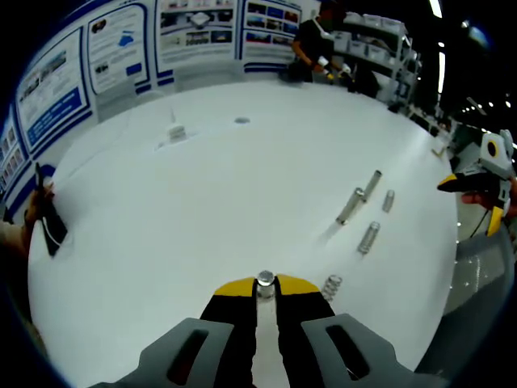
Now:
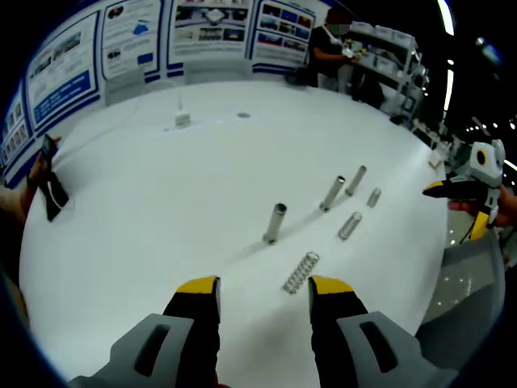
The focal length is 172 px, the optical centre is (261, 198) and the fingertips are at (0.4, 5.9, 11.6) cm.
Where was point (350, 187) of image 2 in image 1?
[364, 194]
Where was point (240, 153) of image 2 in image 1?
[242, 166]
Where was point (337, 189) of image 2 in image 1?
[355, 202]
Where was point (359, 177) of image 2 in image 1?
[374, 183]
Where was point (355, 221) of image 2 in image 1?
[373, 232]
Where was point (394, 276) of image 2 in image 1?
[413, 282]
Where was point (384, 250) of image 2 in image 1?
[403, 257]
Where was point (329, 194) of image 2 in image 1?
[347, 208]
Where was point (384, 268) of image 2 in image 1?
[404, 277]
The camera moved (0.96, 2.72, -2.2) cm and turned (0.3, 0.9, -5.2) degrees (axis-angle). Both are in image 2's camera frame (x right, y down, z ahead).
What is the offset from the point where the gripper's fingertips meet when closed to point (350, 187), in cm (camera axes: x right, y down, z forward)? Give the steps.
Match in image 1: (364, 194)
Lens distortion: too large to triangulate
Estimated depth ≈ 26.1 cm
Right of the camera ≈ 15.0 cm
Down from the camera ≈ -1.8 cm
Offset = (right, down, depth) − fingertips = (15.0, -1.8, 26.1) − (0.4, 5.9, 11.6) = (14.6, -7.7, 14.5) cm
Would closing now pinch that exact spot? no
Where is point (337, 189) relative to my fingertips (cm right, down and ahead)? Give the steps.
Match in image 1: (355, 202)
Lens distortion: too large to triangulate
Estimated depth ≈ 20.6 cm
Right of the camera ≈ 9.8 cm
Down from the camera ≈ -1.1 cm
Offset = (right, down, depth) − fingertips = (9.8, -1.1, 20.6) − (0.4, 5.9, 11.6) = (9.4, -7.0, 9.0) cm
Would closing now pinch that exact spot? no
